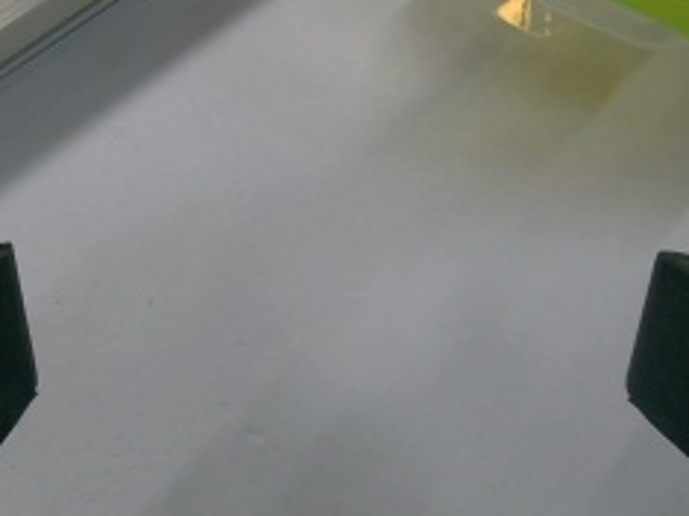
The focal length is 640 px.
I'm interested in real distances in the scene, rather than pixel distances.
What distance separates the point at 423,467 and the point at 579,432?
0.034 meters

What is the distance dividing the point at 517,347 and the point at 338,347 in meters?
0.041

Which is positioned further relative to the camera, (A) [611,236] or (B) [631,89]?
(B) [631,89]

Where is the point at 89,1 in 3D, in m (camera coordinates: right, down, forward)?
(-0.085, -0.085, 0.208)

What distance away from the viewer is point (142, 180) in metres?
0.178

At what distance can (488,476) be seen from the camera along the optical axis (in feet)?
0.440

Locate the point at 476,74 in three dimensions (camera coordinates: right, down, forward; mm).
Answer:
(39, -55, 198)

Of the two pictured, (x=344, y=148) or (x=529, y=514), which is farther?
(x=344, y=148)

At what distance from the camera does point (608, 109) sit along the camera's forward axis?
0.624 feet

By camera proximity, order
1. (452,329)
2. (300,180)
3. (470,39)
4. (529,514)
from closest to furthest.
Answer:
(529,514), (452,329), (300,180), (470,39)

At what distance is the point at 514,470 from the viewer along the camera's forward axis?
0.442ft

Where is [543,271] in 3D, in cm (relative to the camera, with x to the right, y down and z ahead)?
(4.8, 0.3, 16.1)

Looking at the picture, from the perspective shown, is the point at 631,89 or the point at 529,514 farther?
the point at 631,89

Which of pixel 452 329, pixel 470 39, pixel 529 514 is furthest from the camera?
pixel 470 39

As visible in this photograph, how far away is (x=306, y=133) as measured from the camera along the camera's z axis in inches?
7.34

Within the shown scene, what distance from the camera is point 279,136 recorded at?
0.186 metres

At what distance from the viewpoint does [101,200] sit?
0.571ft

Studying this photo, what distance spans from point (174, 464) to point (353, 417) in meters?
0.041

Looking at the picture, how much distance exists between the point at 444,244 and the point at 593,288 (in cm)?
3.7

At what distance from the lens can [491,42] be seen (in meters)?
0.206

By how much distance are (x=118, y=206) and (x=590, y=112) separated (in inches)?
5.35

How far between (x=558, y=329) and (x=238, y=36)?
13.5cm

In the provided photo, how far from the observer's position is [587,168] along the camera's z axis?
178mm
